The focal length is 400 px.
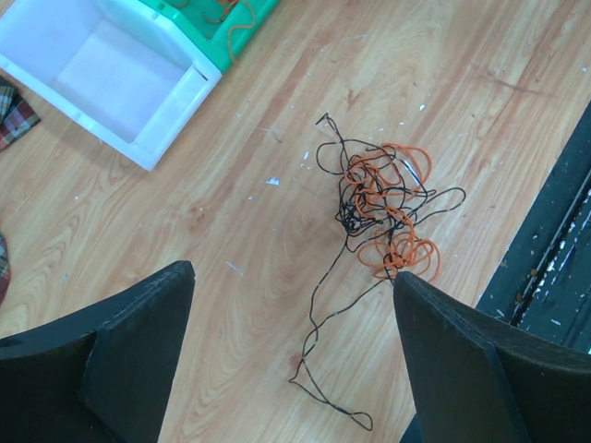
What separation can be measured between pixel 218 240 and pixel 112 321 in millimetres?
309

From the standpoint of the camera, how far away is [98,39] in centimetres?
43.8

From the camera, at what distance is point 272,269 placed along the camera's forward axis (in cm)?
38.6

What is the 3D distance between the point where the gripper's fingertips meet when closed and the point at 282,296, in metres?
0.238

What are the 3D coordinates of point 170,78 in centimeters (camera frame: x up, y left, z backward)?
(15.2, 13.3, -42.4)

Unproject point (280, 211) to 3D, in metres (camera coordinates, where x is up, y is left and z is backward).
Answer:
(0.009, 0.015, -0.395)

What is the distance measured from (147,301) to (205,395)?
0.306 metres

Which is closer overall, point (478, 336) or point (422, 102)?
point (478, 336)

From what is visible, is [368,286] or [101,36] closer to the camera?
[368,286]

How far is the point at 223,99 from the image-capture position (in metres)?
0.419

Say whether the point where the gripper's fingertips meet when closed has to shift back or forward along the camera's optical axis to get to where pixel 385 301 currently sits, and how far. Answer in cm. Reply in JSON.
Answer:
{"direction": "forward", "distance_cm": 22.5}

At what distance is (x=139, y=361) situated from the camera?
0.332 feet

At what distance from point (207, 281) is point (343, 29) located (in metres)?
0.296

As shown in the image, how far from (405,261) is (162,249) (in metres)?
0.237

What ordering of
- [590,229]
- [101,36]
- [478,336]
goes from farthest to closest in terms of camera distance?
1. [101,36]
2. [590,229]
3. [478,336]

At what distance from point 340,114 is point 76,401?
373 millimetres

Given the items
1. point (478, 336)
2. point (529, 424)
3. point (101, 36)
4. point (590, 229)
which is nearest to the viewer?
point (529, 424)

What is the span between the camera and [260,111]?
0.413 metres

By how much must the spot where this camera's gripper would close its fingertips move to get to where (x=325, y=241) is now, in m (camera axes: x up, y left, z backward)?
(0.001, -0.030, -0.238)

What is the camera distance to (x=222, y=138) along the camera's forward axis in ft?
1.351

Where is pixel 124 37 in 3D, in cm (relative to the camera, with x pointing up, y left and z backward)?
(20.2, 18.8, -43.5)

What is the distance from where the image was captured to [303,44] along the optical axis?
422mm

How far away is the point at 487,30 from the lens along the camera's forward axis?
1.342 feet

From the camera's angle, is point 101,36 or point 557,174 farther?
point 101,36

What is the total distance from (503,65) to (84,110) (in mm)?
439

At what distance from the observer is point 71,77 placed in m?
0.434

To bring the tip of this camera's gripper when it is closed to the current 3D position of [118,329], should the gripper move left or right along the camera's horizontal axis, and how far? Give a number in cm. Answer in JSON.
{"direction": "left", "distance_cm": 3.8}
